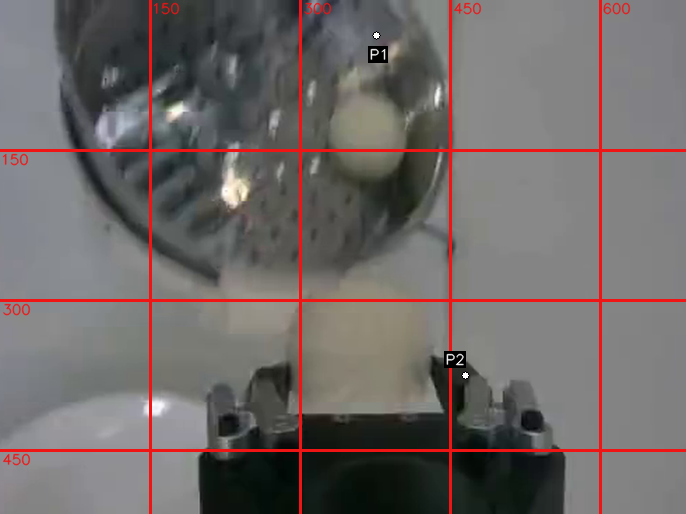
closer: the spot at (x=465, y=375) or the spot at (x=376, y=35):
the spot at (x=465, y=375)
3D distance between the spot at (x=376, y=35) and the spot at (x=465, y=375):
14.0 inches
